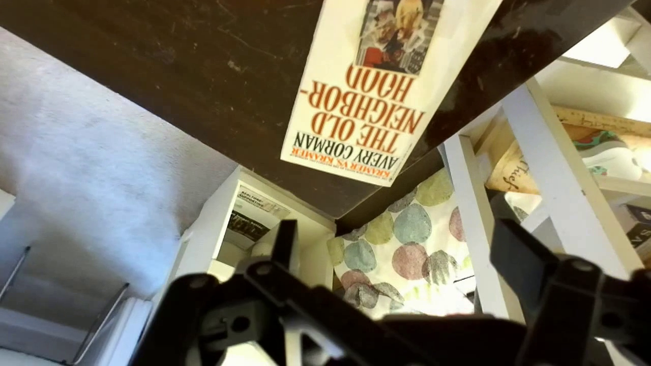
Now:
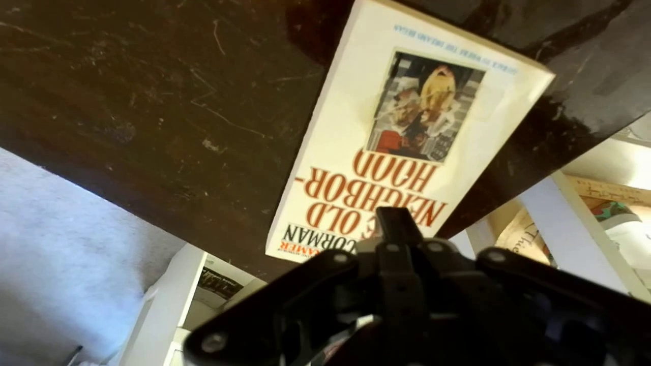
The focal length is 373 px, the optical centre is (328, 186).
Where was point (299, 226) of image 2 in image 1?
[306, 134]
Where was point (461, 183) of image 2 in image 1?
[435, 94]
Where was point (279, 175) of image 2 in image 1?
[289, 91]
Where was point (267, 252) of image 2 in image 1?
[282, 157]
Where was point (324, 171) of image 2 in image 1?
[323, 83]
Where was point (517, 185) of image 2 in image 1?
[486, 98]
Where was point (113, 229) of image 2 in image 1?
[151, 176]
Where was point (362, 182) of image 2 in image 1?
[354, 93]
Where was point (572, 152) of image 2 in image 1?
[532, 67]
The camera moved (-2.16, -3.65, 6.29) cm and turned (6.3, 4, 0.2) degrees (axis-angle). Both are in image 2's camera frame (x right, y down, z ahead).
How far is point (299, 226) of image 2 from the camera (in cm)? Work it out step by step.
Match in image 1: (306, 134)
Lens distortion: small
With the camera's turn undone = (306, 134) rotated by (-6.3, -4, -0.2) degrees = (280, 175)
Parallax in y = 175 - 226 = -51 px
Pixels from centre = 175 - 186 = -11 px
Depth = (focal length * move down - pixels from centre * move ahead) / parallax = (373 * (-3.65) - (-11) * 6.29) / (-51) = (-1361.45 - (-69.19)) / (-51) = -1292.26 / (-51) = 25.3 cm
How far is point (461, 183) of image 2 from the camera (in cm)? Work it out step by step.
Match in image 1: (435, 94)
Lens distortion: small
With the camera's turn undone = (435, 94) rotated by (-6.3, -4, -0.2) degrees = (405, 137)
Parallax in x = 405 - 461 = -56 px
Pixels from centre = 405 - 328 = 77 px
Depth = (focal length * move right - pixels from centre * move ahead) / parallax = (373 * (-2.16) - 77 * 6.29) / (-56) = (-805.68 - 484.33) / (-56) = -1290.01 / (-56) = 23.0 cm
